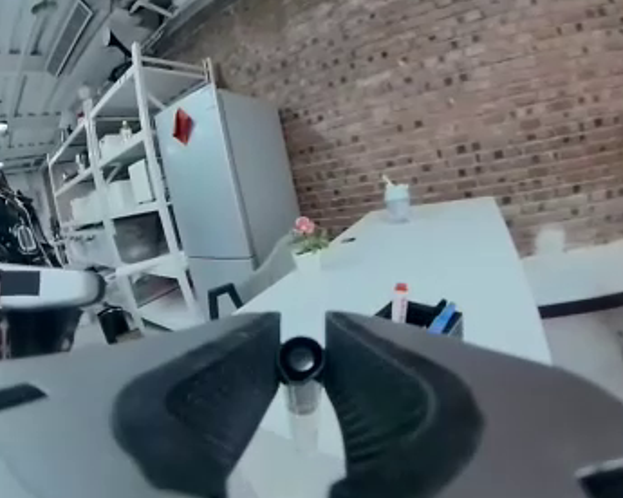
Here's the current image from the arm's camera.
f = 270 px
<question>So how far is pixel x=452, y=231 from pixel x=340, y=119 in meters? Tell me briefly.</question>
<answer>The distance is about 0.95 m.</answer>
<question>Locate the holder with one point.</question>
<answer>x=421, y=318</answer>
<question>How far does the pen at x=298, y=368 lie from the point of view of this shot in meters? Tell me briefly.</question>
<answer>The camera is 0.12 m from the pen at x=298, y=368.</answer>
